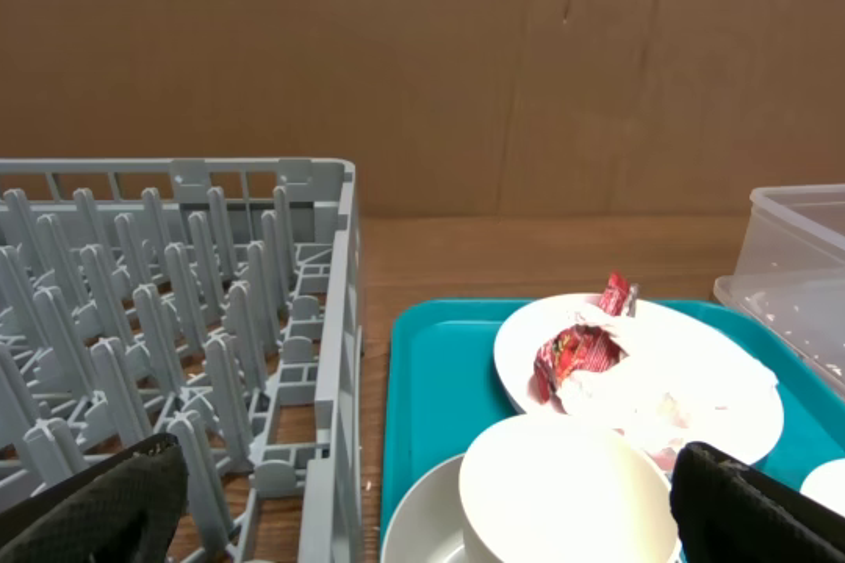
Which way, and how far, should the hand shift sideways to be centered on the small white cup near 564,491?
right by 51 mm

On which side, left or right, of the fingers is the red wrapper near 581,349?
right

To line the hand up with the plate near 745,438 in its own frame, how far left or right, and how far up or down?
right by 191 mm / down by 148 mm

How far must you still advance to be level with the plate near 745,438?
around 164 mm

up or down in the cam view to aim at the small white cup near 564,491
down

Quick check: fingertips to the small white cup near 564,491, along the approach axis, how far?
around 68 mm

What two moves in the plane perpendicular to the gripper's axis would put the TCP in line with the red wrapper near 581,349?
right by 105 mm / down by 127 mm

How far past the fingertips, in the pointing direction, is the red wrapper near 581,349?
around 231 mm

